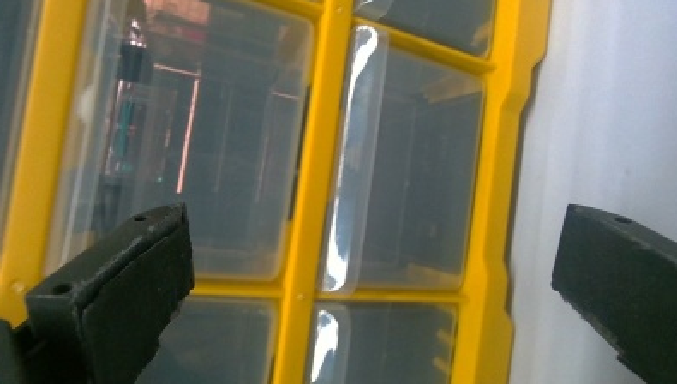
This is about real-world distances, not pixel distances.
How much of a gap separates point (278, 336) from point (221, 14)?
133 mm

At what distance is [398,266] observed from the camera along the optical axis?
0.180 m

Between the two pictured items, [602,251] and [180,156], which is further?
[180,156]

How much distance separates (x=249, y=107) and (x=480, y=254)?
0.133 meters

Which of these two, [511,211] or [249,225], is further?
[511,211]

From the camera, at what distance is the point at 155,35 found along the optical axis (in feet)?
0.452

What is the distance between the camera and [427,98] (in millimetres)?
186

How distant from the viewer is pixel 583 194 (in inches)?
6.57

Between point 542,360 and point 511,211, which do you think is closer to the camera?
point 542,360

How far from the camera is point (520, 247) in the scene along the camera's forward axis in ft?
0.638

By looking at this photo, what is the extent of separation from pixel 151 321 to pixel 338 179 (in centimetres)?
9.7

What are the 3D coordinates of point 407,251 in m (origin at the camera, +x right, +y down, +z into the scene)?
(0.034, 0.029, 0.182)

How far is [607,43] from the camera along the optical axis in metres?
0.165

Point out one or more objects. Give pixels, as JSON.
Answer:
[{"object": "clear drawer fronts", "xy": [233, 158]}]

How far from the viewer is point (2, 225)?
4.72 inches

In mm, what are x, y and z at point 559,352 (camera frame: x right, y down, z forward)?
(101, 73, 168)

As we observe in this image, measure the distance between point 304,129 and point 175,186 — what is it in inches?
2.23

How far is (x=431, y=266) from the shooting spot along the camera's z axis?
188 millimetres
